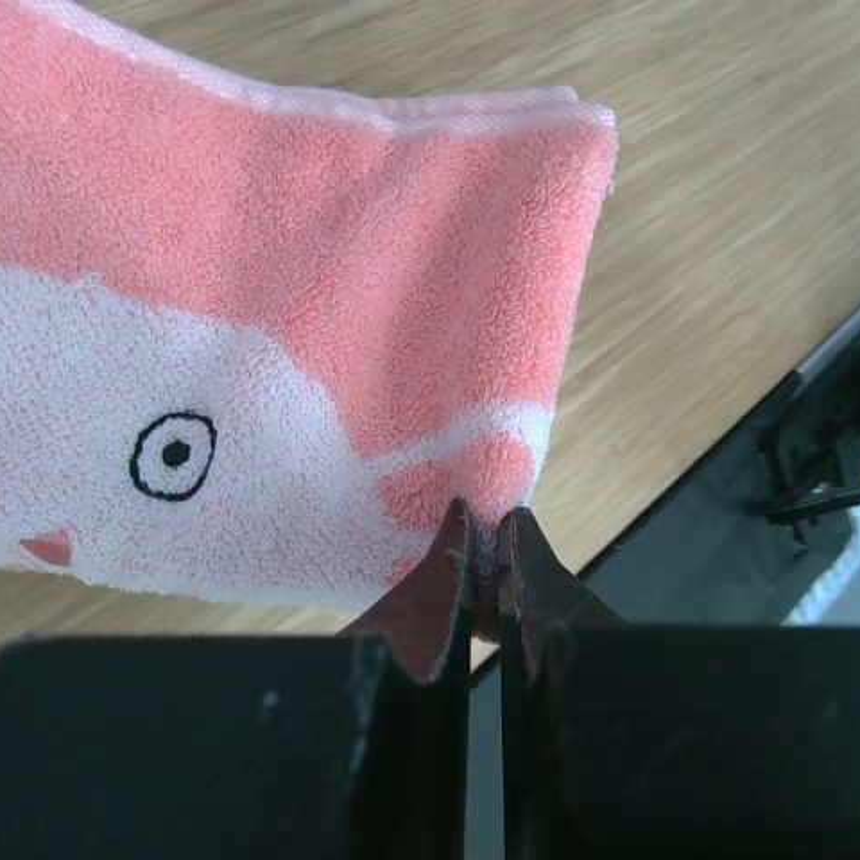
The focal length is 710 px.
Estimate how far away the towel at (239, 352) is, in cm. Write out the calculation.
True size ≈ 12.8 cm
Endpoints: (207, 598), (274, 86)
Size in pixels = sqrt((274 - 207)^2 + (598 - 86)^2) = 516 px
Distance from the camera = focal length * true size / size in pixels = 710 * 12.8 / 516 = 17.6 cm
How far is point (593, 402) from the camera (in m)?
0.265
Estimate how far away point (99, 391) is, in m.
0.157
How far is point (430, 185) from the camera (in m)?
0.171
